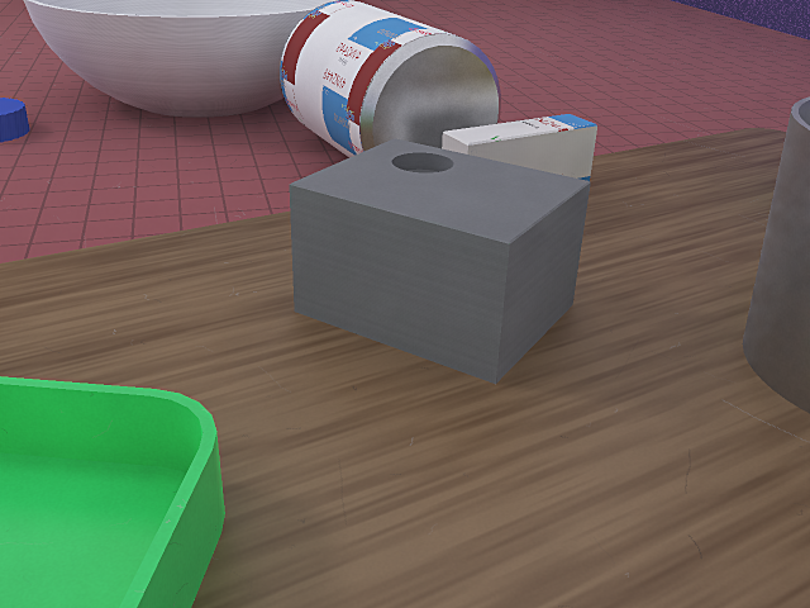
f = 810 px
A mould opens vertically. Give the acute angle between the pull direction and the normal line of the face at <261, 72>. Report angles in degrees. 55
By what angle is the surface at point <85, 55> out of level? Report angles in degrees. 64
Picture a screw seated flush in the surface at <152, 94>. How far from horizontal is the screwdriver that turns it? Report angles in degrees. 45
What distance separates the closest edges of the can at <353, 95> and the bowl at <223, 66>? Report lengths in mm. 11
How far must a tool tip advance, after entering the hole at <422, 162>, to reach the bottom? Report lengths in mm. 6
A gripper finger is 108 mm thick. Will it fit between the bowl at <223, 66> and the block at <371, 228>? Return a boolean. True
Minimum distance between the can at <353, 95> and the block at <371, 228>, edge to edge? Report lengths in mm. 48
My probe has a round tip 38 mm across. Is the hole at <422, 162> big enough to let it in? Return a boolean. False
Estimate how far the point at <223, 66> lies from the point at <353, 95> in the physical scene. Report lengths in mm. 115
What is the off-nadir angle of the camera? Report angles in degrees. 62
